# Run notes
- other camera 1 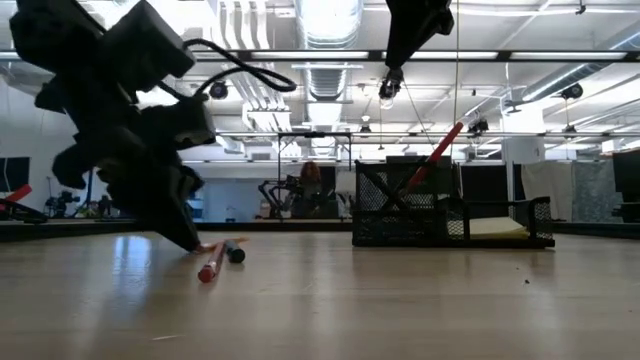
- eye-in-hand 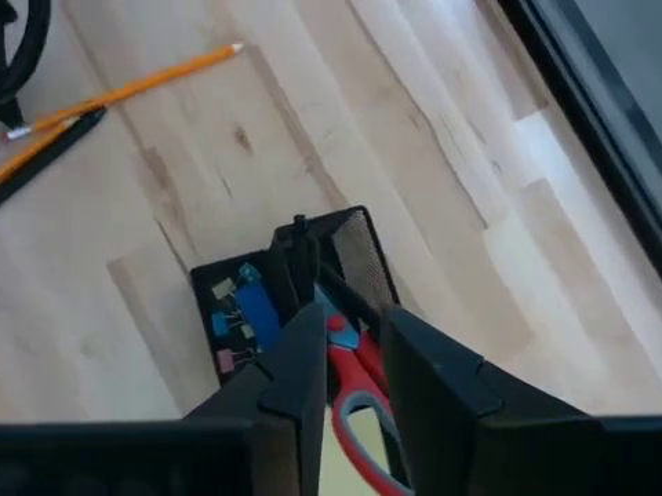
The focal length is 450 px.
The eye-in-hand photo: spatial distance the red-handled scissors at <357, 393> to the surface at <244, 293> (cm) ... 11.5
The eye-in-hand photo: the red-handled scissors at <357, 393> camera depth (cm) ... 23.1
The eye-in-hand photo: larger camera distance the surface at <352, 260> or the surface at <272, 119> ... surface at <272, 119>
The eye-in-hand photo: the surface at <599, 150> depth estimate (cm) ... 40.8
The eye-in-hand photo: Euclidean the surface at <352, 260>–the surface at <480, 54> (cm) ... 27.7
